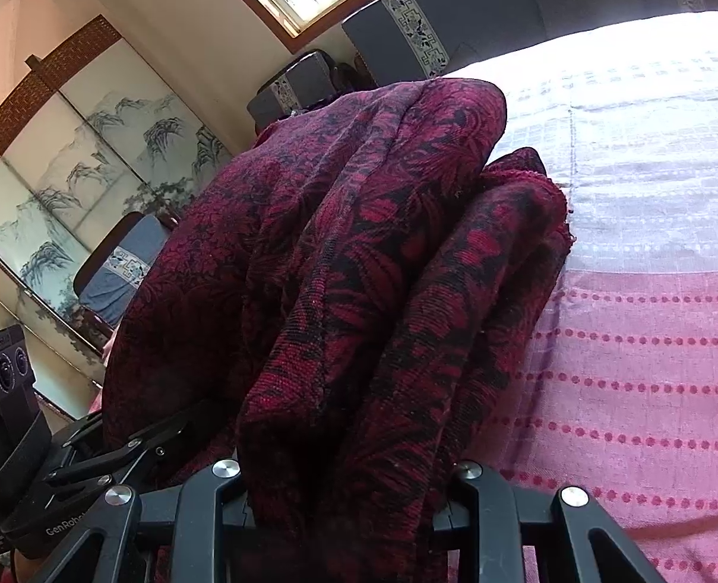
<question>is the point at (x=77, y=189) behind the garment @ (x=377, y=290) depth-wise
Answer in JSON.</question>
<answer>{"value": true}</answer>
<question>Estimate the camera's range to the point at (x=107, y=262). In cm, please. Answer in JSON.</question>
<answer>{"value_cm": 134.4}</answer>
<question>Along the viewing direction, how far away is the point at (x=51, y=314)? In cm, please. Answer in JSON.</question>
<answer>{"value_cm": 126.6}</answer>
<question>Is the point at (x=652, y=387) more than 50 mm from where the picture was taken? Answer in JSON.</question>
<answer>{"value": true}</answer>
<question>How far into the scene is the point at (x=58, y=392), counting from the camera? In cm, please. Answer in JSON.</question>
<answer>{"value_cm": 140.7}</answer>
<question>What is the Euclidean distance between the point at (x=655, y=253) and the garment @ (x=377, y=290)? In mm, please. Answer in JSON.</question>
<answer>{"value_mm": 139}</answer>
